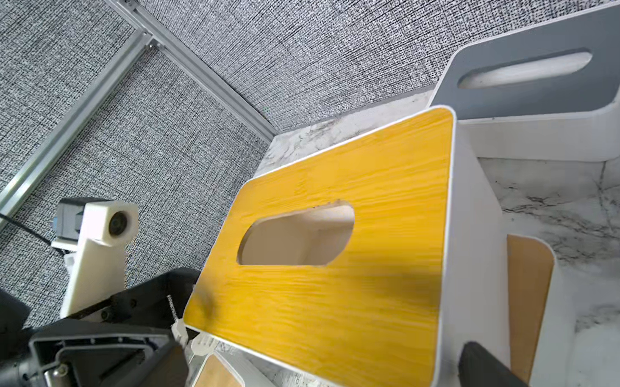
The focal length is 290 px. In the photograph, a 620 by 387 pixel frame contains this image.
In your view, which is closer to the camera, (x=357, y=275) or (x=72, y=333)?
(x=357, y=275)

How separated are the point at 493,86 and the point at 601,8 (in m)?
0.10

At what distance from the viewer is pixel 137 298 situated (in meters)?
0.25

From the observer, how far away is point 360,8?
454 millimetres

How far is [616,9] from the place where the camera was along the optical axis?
0.24 meters

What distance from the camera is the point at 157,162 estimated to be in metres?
0.75

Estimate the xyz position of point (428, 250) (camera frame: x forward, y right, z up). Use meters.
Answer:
(0.104, 0.044, -0.020)

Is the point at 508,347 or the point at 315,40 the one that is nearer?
the point at 508,347

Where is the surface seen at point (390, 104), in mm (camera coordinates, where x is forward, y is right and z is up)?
(518, 148, 152)

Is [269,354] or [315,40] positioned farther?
[315,40]

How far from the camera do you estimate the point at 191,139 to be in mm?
795

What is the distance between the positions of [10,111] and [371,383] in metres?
0.81

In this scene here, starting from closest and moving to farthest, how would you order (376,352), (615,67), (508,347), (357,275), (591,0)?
(376,352) → (357,275) → (508,347) → (615,67) → (591,0)

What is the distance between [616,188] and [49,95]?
91.2 centimetres

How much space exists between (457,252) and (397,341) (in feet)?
0.13

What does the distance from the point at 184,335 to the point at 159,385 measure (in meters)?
0.21

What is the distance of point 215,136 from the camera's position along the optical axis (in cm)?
83.4

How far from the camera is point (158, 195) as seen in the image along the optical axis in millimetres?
747

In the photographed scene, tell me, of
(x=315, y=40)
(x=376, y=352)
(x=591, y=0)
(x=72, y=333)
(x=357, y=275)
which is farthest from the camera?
(x=315, y=40)

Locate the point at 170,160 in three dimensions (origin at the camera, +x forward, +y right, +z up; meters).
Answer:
(0.764, -0.361, 0.081)

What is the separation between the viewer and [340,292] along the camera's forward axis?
4.84 inches

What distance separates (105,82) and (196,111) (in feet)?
0.66

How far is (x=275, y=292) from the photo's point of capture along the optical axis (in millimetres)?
155
